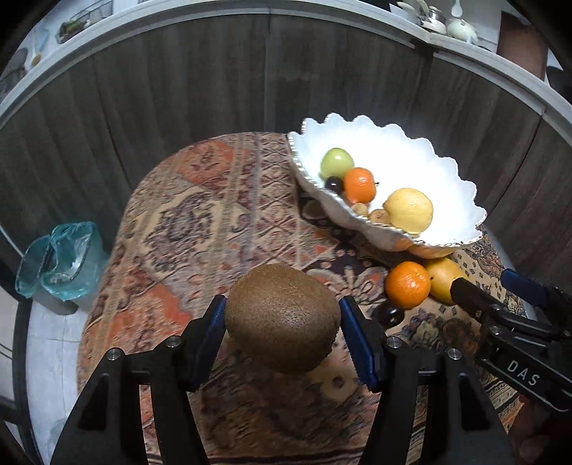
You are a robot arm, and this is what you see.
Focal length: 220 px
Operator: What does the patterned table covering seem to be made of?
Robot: It seems to be made of fabric.
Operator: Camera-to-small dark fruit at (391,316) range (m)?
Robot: About 0.166 m.
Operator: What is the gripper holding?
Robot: It is holding a round brown object between its two black fingers.
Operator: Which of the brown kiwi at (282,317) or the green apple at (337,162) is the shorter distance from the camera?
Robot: The brown kiwi.
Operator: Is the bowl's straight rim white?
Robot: The rim is white, but it is scalloped rather than straight.
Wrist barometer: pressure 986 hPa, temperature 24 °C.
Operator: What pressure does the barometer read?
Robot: The barometer reads 986 hPa.
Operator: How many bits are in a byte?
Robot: Eight bits
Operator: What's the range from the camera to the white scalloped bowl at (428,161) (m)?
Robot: About 0.298 m.
